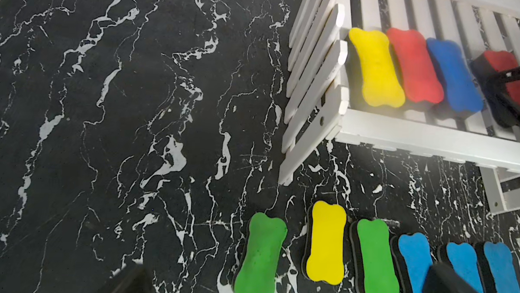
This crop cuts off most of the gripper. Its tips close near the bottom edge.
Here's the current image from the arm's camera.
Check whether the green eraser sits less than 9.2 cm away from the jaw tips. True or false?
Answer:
False.
